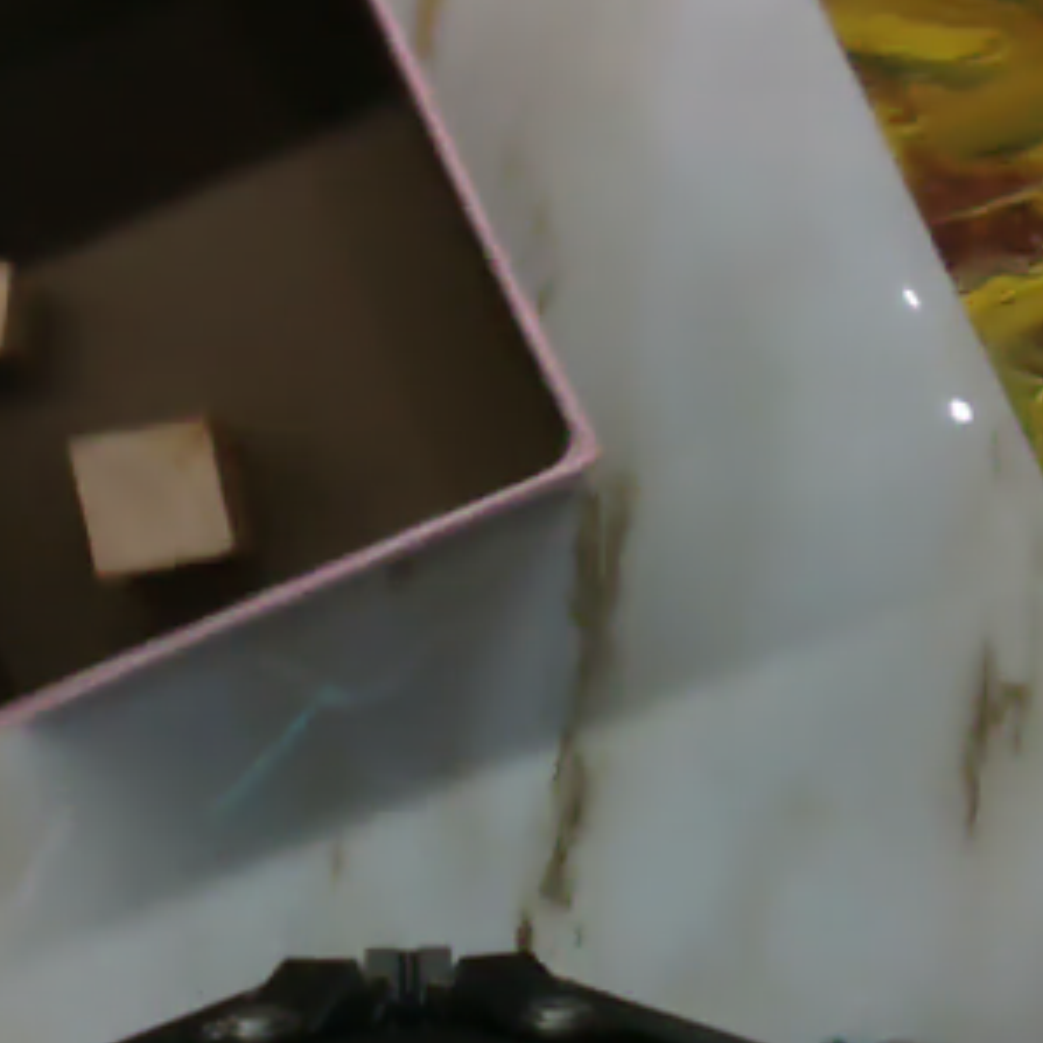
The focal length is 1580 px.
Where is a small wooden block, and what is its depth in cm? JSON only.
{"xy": [152, 470], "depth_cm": 33.8}
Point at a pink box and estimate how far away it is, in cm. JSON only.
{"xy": [96, 103], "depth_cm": 36.7}
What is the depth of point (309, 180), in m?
0.366
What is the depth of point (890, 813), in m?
0.363
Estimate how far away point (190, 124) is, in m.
0.367
